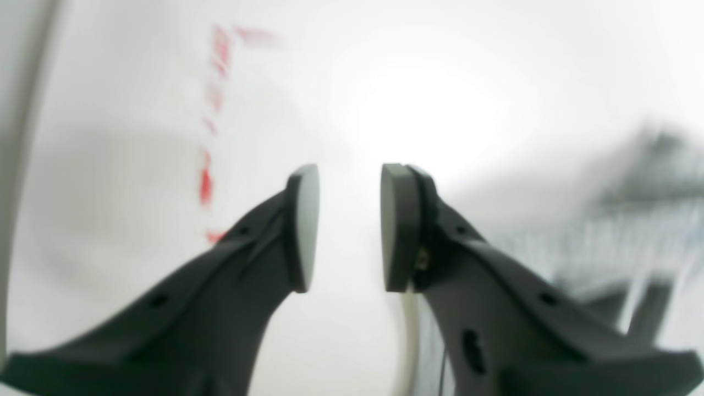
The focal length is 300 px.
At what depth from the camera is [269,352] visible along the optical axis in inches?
8.05

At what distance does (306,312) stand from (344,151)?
11.9cm

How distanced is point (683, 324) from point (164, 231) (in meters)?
0.365

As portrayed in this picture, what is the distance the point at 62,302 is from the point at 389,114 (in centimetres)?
28.1

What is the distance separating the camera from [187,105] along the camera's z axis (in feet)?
0.789

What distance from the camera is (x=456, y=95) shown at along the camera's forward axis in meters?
0.226

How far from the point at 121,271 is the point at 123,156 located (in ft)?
0.297

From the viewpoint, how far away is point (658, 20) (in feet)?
0.729

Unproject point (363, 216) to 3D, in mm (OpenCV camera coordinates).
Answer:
(4, 11, 216)

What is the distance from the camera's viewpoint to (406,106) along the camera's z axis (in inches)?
8.95

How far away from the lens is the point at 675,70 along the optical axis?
0.708ft

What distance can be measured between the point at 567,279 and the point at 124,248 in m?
0.317

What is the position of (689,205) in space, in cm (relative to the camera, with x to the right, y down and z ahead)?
(22.7, 0.3, 20.1)

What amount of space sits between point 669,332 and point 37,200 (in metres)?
0.472

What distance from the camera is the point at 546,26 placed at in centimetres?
22.9

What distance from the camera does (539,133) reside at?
0.712 feet

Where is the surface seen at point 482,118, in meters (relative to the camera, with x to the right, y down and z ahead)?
(0.093, -0.061, 0.222)

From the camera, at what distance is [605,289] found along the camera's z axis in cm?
19.7
